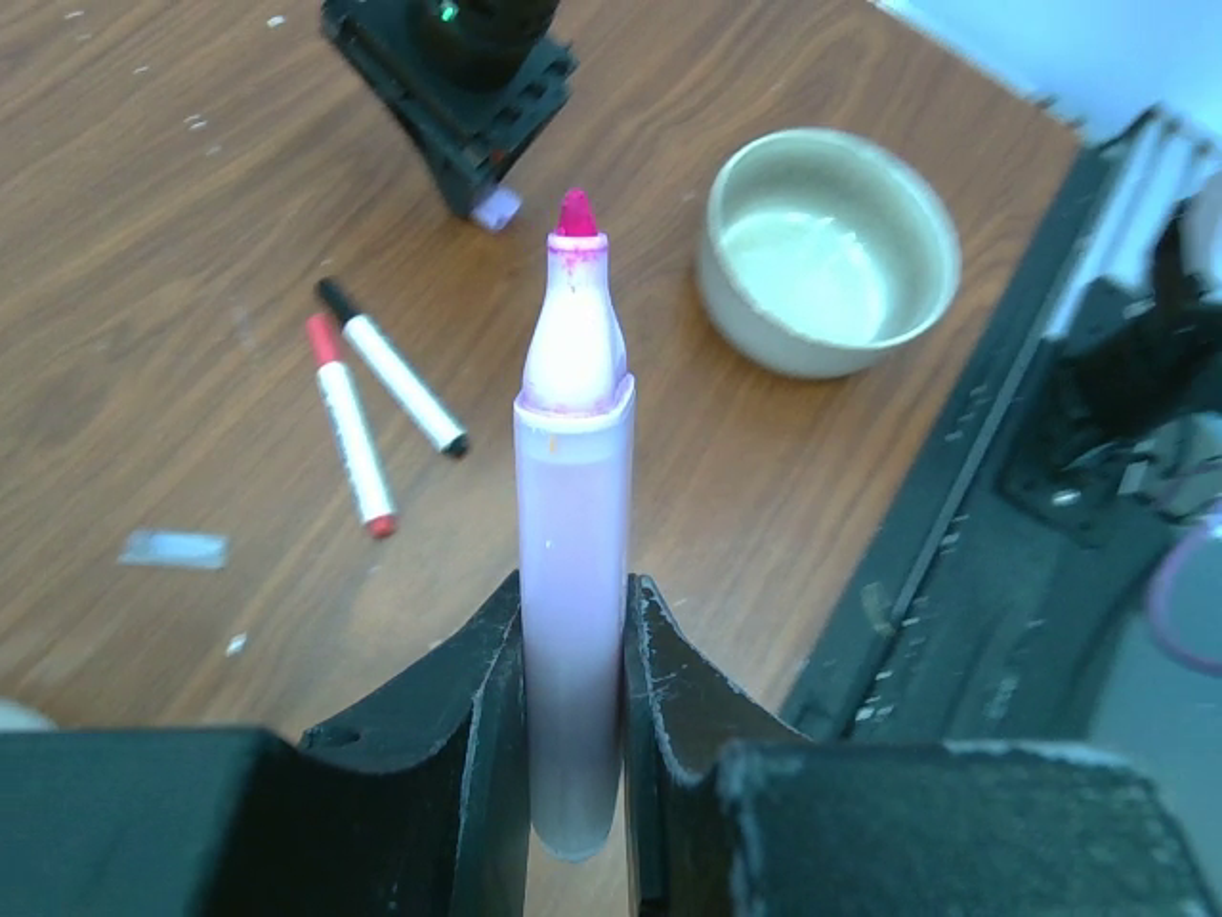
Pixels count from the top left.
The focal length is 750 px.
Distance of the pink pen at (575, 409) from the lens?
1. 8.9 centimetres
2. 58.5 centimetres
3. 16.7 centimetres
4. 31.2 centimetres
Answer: 1
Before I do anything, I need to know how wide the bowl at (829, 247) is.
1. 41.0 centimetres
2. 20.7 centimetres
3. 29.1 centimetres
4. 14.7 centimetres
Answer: 4
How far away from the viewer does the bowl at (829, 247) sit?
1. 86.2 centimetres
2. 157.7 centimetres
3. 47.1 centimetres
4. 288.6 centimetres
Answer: 3
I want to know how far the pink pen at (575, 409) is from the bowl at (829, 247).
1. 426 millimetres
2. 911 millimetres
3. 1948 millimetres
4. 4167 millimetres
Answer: 1
